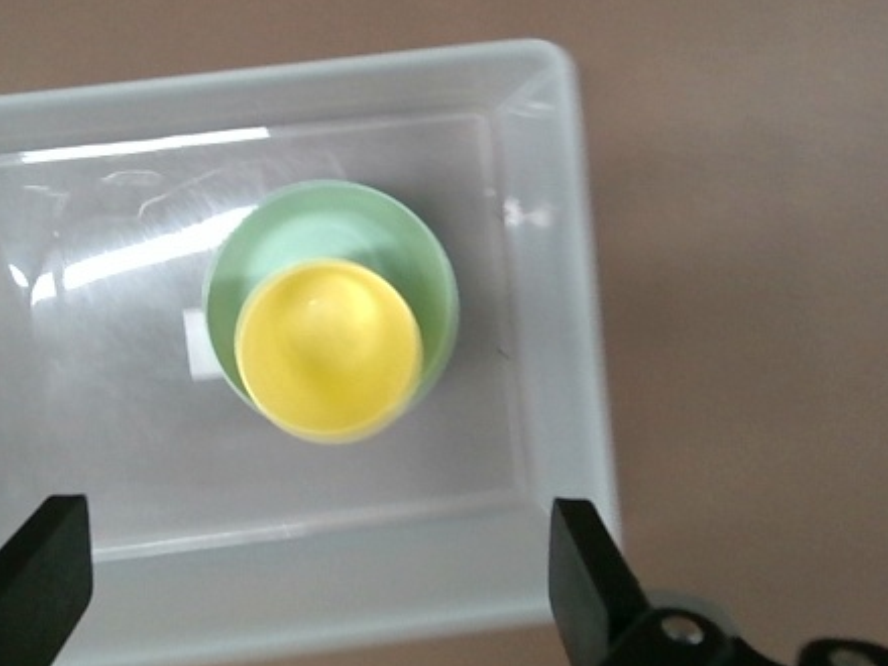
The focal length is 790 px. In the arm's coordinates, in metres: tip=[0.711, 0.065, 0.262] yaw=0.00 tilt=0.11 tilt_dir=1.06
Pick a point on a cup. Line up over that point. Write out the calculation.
Cup: pixel (329, 303)
Where the gripper would land: (325, 400)
Offset right in the picture: about 0.003 m
Offset up in the picture: about 0.041 m
Picture right, in the arm's axes = (cos(yaw), sin(yaw)) = (cos(0.00), sin(0.00)) = (1.000, 0.000)
Picture up, in the arm's axes = (-sin(yaw), cos(yaw)) = (0.000, 1.000)
Move = offset right * picture right + offset up * picture up = 0.003 * (1.000, 0.000) + 0.041 * (0.000, 1.000) = (0.003, 0.041) m
Target = tip + move = (0.711, 0.065) + (0.003, 0.041) = (0.714, 0.106) m
Distance to move = sqrt(0.003^2 + 0.041^2) = 0.041 m
Lined up already (within 0.02 m)? 0.041 >= 0.02, so no
